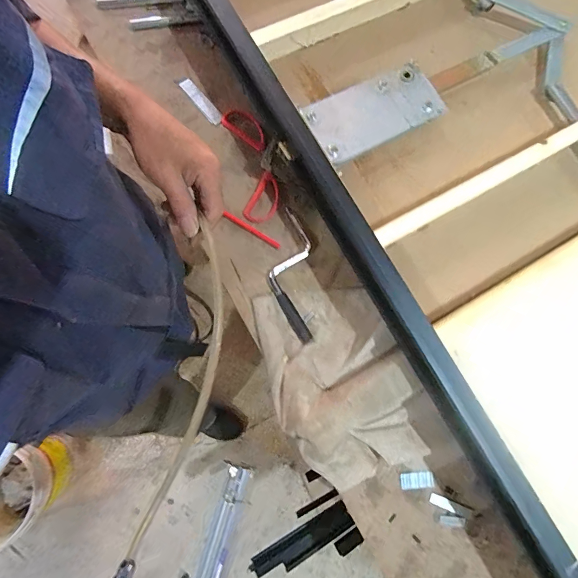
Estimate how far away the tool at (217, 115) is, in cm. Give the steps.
Opposite edges: (177, 84), (264, 136)
True size across the line of sight: about 18.9 cm
Size in pixels = sqrt((264 - 177)^2 + (136 - 84)^2) = 101 px
Focal length: about 360 px
Depth = focal length * true size / size in pixels = 360 * 18.9 / 101 = 67.4 cm
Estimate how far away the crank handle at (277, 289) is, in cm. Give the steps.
Opposite edges: (290, 210), (291, 328)
True size across the line of sight: about 20.1 cm
Size in pixels = sqrt((291 - 290)^2 + (328 - 210)^2) = 118 px
Depth = focal length * true size / size in pixels = 360 * 20.1 / 118 = 61.3 cm
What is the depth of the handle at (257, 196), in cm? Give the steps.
Opposite edges: (272, 174), (247, 221)
True size across the line of sight: about 9.4 cm
Size in pixels = sqrt((272 - 247)^2 + (221 - 174)^2) = 53 px
Depth = focal length * true size / size in pixels = 360 * 9.4 / 53 = 63.8 cm
